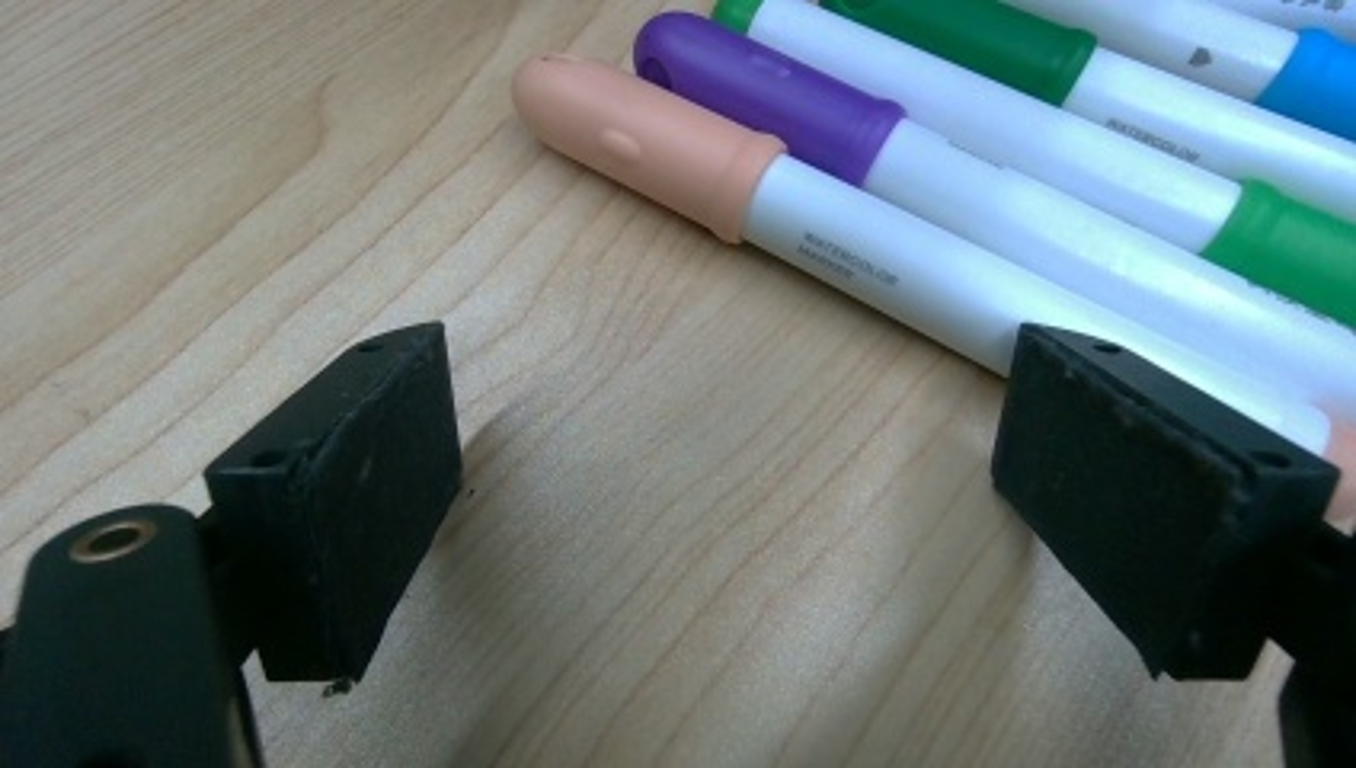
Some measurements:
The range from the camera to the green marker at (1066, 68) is 114 mm.
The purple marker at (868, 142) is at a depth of 107 mm.
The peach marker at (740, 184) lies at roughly 104 mm from the camera.
